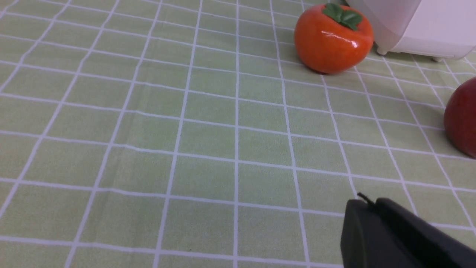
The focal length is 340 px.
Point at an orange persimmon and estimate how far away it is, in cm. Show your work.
Location: (333, 31)
Opposite edges: (294, 44), (372, 31)
Size in the image = √((372 − 294)² + (44 − 31)²) = 79 px
Actual size ≈ 8.4 cm
Distance from the camera = focal length × actual size / size in the image = 340 × 8.4 / 79 = 36.2 cm
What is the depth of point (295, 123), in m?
0.32
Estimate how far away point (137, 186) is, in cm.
23.5
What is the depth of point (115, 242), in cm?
20.6
